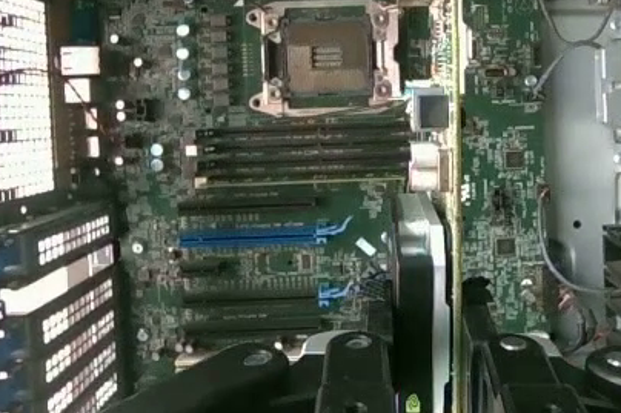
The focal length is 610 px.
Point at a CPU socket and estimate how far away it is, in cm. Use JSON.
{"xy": [328, 49], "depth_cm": 39.9}
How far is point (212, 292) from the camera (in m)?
0.401
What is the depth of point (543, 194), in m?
0.392
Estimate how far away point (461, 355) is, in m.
0.128
